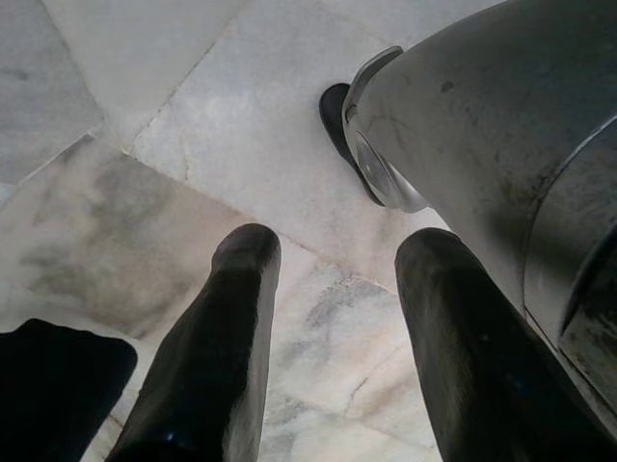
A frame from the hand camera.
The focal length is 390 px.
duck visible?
Nope
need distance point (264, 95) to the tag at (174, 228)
Not in the image
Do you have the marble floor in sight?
Yep
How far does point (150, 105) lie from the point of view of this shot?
54.8cm
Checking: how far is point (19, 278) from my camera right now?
64.0cm
